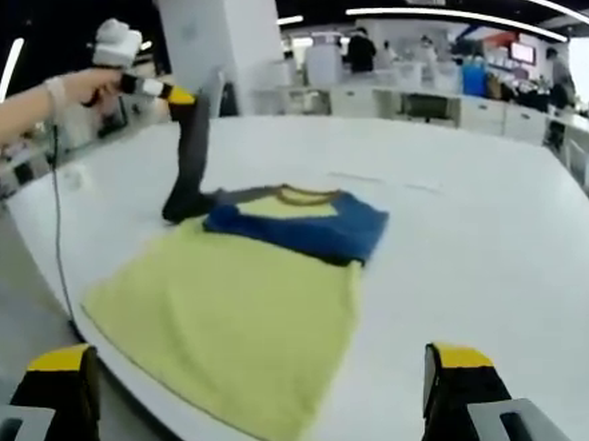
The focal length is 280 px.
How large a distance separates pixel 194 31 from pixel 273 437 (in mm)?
3495

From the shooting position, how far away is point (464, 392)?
0.226 ft

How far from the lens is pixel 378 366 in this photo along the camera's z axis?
0.24 meters

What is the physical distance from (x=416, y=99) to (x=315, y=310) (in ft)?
11.12

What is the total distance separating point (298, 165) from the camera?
72.1 centimetres

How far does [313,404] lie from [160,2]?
3.99m

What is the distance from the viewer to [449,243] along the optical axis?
1.287 feet

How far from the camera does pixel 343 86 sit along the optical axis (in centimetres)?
231.3

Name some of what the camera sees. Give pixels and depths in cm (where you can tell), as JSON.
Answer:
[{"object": "yellow T-shirt", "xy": [231, 304], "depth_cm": 33.4}, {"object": "large white table", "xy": [505, 265]}]

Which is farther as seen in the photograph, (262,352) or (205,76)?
(205,76)

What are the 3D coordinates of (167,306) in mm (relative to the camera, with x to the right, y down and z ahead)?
(-164, 114, 333)

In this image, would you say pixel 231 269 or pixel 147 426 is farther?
pixel 231 269

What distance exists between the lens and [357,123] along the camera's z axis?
1.05 metres

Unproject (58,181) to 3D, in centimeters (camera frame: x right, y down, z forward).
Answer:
(-114.0, -20.4, 102.1)

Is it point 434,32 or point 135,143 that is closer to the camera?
point 135,143

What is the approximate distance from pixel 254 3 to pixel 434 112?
245.8 cm

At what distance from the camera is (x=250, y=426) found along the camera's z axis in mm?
199

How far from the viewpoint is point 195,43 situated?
8.643ft
